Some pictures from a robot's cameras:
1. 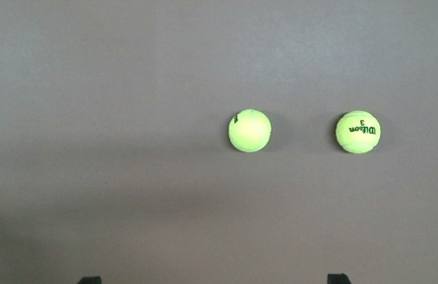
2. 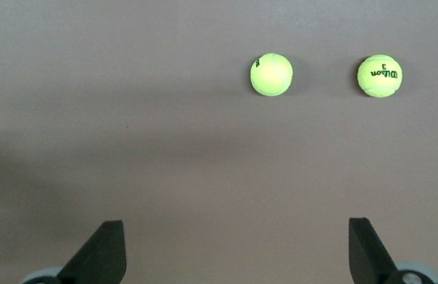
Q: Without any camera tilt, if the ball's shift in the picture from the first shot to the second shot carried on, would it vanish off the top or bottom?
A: top
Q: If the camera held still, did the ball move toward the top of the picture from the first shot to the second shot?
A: yes
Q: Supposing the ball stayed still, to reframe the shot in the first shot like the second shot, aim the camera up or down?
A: down
